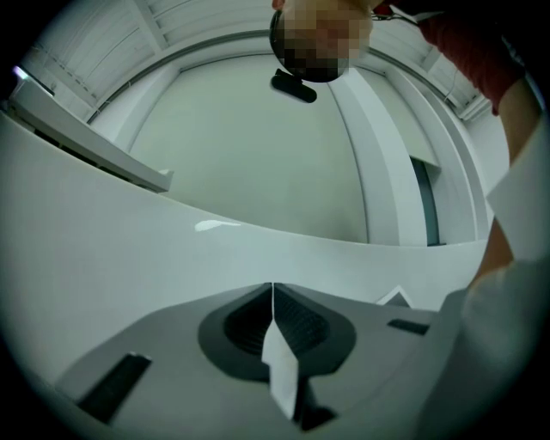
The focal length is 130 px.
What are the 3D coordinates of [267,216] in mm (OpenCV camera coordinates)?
(-32, -11, 509)

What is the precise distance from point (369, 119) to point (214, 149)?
2.435ft

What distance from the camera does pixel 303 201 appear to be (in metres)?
0.527

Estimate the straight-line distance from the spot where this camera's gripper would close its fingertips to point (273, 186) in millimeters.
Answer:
459

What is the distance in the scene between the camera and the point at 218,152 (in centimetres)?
51.6

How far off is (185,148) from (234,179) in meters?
0.317

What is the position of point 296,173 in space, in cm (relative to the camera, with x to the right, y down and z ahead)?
(9.1, -20.4, 54.2)

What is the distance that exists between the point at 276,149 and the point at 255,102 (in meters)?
0.375

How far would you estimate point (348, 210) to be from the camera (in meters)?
0.536

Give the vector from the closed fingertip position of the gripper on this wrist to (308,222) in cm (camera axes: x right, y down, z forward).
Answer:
(12.6, -4.4, 40.7)

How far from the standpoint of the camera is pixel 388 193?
41.5cm

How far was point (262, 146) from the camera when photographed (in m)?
0.554

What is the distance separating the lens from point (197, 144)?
20.01 inches

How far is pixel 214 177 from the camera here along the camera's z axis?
1.648 ft

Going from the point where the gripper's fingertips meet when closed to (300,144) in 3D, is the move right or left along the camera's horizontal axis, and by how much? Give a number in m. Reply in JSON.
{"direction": "right", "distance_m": 0.108}

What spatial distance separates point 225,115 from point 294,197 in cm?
57.6

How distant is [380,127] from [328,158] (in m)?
0.286

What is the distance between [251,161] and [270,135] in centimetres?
17.8

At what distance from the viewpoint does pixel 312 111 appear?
59.4 centimetres

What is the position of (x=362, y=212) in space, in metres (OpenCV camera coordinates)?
(0.401, -0.034, 0.539)

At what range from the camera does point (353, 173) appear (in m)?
0.559
